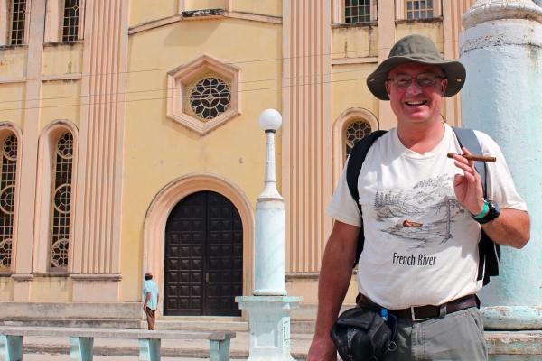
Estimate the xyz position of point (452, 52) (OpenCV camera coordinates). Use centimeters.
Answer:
(377, -266, 1633)

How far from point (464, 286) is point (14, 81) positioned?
17839 mm

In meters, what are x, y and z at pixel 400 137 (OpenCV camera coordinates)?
(0.52, -0.17, 3.13)

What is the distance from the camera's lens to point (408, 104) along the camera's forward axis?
3.05 metres

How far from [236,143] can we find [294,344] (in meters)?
5.29

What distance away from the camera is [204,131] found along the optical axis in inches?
690

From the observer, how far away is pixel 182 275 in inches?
690

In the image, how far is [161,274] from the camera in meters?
17.4

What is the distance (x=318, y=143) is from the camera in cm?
1688

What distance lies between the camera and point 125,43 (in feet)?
60.4

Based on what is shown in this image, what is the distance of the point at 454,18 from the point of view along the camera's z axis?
16.5 metres

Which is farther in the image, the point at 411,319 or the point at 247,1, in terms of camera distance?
the point at 247,1

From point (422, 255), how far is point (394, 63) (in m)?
0.76

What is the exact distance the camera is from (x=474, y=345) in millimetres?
2812

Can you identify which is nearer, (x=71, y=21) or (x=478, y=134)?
(x=478, y=134)

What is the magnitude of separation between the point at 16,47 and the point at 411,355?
59.6 feet

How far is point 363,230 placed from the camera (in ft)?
10.3

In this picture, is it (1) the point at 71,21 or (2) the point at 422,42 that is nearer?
(2) the point at 422,42

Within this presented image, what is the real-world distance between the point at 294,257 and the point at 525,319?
12.7 m

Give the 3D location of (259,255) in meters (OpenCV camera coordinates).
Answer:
(-0.16, 1.05, 10.94)

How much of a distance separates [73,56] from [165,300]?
20.5ft
